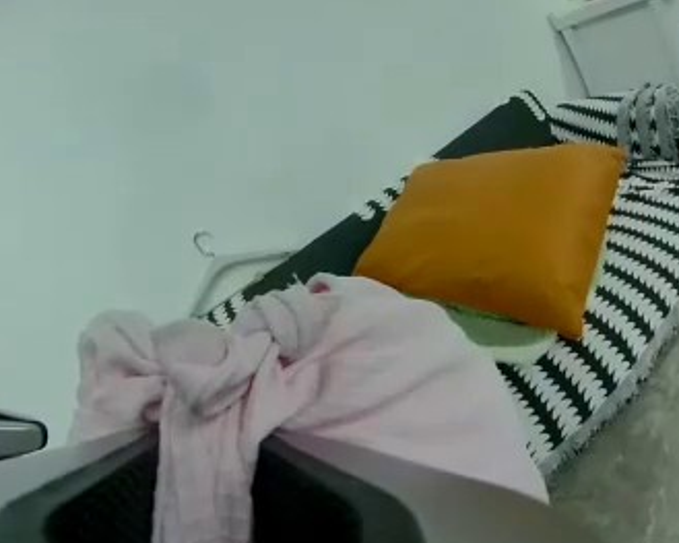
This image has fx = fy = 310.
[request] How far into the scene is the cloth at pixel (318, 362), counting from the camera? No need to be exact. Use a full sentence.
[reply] The z-distance from the camera to the cloth at pixel (318, 362) is 11 cm.
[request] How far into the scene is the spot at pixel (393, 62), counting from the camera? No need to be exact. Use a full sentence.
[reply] The z-distance from the camera to the spot at pixel (393, 62) is 89 cm.
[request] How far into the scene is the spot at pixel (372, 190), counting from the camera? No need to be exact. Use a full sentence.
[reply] The z-distance from the camera to the spot at pixel (372, 190) is 96 cm.
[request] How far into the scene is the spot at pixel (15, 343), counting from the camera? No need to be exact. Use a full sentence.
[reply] The z-distance from the camera to the spot at pixel (15, 343) is 71 cm.
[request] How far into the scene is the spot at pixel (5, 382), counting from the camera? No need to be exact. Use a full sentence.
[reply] The z-distance from the camera to the spot at pixel (5, 382) is 73 cm.
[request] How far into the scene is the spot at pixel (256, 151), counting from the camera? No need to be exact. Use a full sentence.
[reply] The z-distance from the camera to the spot at pixel (256, 151) is 83 cm.
